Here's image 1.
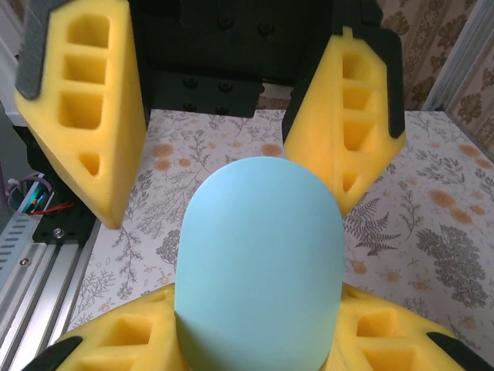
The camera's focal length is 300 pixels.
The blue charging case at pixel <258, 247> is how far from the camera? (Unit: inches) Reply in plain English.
About 2.7 inches from the camera.
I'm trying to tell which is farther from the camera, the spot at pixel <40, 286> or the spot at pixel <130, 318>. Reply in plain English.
Probably the spot at pixel <40, 286>.
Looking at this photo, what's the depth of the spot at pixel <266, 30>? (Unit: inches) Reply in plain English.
4.6 inches, roughly.
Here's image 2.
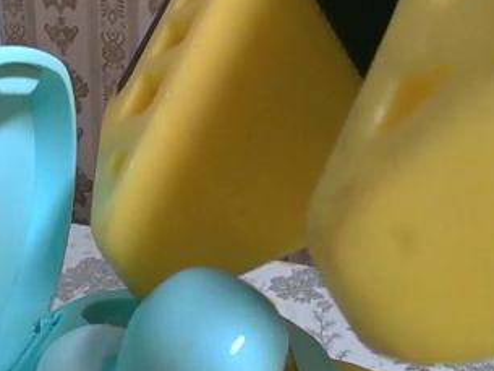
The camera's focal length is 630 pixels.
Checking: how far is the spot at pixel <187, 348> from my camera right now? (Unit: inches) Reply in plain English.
The spot at pixel <187, 348> sits about 2.1 inches away.
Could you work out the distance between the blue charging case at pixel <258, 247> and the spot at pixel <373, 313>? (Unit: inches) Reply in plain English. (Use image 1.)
Around 1.2 inches.
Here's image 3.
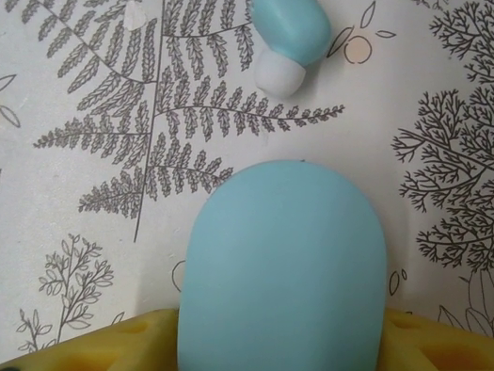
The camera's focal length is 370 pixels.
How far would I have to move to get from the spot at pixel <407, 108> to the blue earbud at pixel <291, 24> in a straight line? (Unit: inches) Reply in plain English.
Around 1.5 inches.
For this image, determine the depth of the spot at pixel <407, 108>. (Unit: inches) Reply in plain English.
About 3.7 inches.
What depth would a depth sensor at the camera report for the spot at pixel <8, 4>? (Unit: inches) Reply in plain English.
Its depth is about 3.7 inches.
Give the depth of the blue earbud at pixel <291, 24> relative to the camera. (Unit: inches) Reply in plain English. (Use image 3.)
3.3 inches.
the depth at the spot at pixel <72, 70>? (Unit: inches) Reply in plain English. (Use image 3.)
About 3.7 inches.
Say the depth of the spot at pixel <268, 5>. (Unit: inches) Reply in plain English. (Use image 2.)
It's roughly 4.0 inches from the lens.
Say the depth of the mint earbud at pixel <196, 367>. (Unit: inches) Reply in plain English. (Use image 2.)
I'd estimate 2.1 inches.
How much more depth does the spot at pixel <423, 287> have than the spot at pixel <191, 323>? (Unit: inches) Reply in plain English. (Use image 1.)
Estimated 12.6 inches.
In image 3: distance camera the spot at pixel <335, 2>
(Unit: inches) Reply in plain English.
Its depth is about 3.7 inches.
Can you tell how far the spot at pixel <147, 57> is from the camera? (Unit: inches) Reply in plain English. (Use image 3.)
The depth is 3.7 inches.
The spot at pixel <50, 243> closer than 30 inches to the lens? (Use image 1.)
Yes
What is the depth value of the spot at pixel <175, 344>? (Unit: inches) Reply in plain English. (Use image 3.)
Maybe 3.5 inches.
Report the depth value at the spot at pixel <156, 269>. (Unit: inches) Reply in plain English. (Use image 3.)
The spot at pixel <156, 269> sits about 3.7 inches away.
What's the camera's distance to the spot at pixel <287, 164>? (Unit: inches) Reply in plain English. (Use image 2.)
I'd say 4.0 inches.
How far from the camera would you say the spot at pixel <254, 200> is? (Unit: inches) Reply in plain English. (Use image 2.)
3.8 inches or so.
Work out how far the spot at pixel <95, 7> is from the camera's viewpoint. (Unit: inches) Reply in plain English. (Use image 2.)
It's roughly 29.2 inches from the lens.
